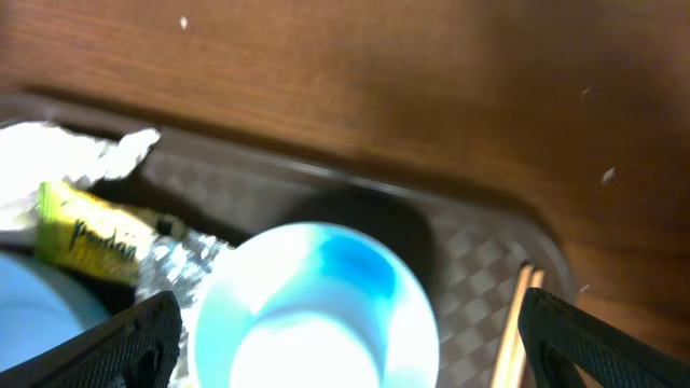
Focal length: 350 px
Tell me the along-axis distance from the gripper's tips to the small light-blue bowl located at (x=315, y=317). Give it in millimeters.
Looks like 27mm.

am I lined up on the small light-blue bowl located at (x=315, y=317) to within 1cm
nope

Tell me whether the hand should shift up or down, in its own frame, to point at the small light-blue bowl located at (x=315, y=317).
Shift down.

